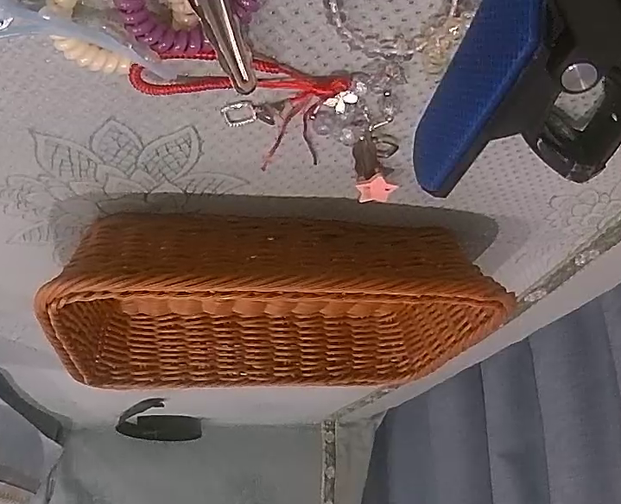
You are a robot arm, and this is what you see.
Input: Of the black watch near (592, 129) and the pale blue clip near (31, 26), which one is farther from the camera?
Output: black watch
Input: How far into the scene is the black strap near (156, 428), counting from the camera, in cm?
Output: 101.3
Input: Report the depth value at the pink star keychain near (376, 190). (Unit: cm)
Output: 28.8
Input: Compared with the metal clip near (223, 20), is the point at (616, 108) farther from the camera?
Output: Yes.
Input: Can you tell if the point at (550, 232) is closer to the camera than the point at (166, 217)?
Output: No.
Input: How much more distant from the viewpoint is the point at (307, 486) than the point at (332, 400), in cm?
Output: 24.5
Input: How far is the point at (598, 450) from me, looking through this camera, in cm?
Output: 64.0
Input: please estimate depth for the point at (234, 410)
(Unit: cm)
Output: 96.3
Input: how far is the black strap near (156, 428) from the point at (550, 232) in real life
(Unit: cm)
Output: 89.2
